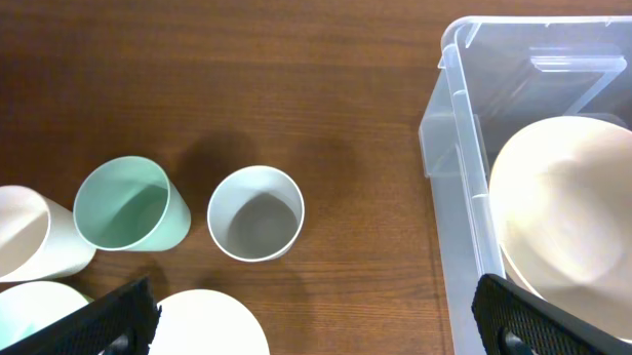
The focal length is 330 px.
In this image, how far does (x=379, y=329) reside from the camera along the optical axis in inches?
12.30

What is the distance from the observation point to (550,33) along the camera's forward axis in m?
0.275

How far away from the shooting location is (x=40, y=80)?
410 mm

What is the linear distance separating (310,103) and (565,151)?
0.271 m

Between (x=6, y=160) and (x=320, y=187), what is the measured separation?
0.351m

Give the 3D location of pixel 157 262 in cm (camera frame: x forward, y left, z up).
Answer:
(33.3, 15.8, -8.5)

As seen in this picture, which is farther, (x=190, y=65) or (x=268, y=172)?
(x=190, y=65)

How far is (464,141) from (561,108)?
202 mm

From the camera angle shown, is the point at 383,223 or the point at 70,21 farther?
the point at 70,21

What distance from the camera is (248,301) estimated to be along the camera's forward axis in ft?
1.052

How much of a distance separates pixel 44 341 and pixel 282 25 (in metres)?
0.446

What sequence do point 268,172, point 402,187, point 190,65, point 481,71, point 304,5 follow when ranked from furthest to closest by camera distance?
point 304,5 → point 190,65 → point 402,187 → point 481,71 → point 268,172

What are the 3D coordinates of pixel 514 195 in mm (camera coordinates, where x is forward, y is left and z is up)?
(324, -196, -18)

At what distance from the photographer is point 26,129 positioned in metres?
0.385

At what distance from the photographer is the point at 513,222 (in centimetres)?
32.0

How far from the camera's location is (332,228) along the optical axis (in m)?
0.346

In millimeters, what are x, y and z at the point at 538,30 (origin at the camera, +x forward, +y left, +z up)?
(272, -185, 122)

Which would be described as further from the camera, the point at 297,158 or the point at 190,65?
the point at 190,65

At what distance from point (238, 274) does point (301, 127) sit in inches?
6.86

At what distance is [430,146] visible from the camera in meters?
0.347

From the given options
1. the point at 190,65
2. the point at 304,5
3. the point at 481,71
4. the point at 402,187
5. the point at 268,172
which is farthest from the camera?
the point at 304,5

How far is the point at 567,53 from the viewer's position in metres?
0.293

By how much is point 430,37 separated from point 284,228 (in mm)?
314
